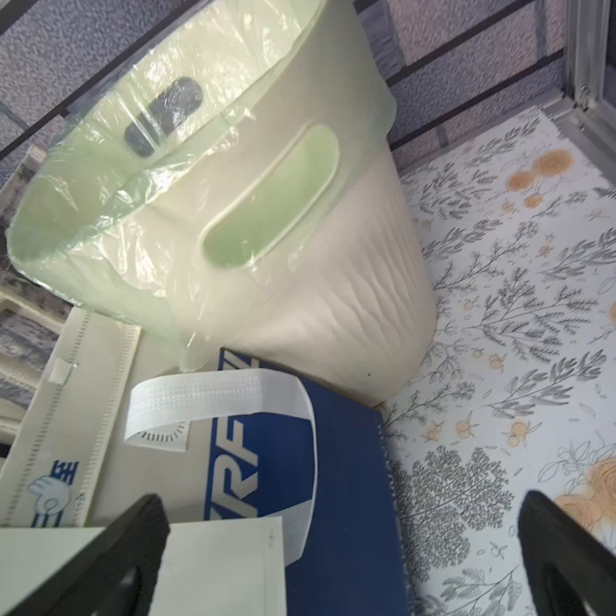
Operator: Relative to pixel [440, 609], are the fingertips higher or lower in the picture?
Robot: higher
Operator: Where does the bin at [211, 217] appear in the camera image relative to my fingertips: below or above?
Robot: above
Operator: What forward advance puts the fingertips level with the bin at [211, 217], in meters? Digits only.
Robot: 0.103
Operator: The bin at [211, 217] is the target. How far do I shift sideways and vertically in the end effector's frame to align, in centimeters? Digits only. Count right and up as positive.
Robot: [-5.9, 4.8]
